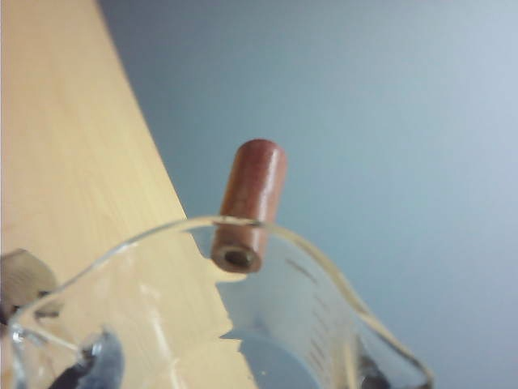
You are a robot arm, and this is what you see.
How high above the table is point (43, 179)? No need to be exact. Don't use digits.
zero millimetres

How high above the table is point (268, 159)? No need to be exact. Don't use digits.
two hundred ninety-seven millimetres

